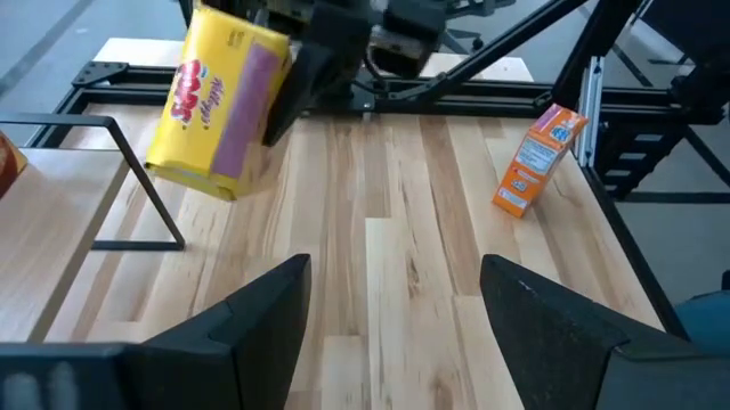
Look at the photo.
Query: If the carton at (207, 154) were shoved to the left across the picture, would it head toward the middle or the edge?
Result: The edge.
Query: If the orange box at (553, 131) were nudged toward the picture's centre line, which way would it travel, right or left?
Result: Left.
